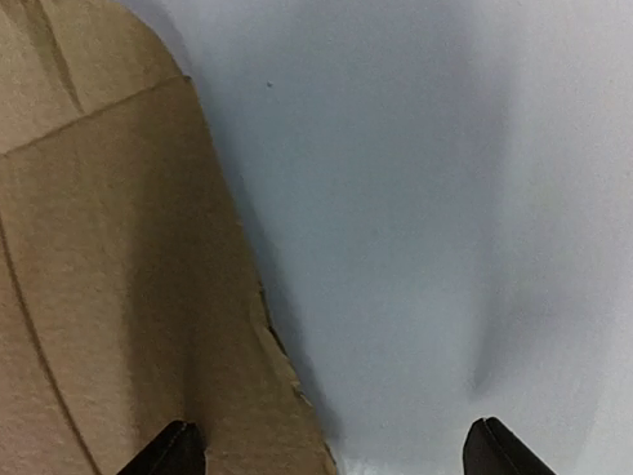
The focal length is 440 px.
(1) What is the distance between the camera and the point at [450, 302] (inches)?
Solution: ~4.0 inches
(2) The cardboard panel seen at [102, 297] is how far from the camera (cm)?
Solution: ~10.0 centimeters
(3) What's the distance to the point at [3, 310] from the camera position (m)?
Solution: ~0.100 meters
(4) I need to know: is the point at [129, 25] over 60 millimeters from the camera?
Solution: yes
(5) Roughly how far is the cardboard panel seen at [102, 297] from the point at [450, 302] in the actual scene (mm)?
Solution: ~85 millimeters
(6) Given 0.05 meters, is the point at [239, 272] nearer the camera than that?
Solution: no
